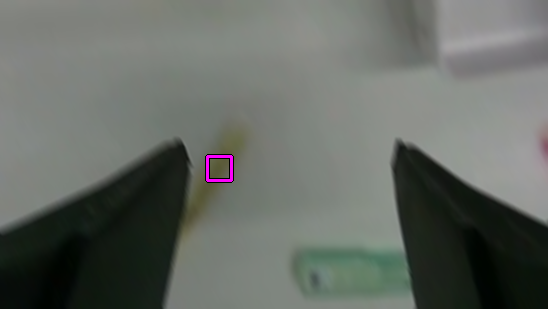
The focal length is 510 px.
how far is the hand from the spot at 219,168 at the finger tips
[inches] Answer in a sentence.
The straight-line distance between the gripper tips and the spot at 219,168 is 6.2 inches.
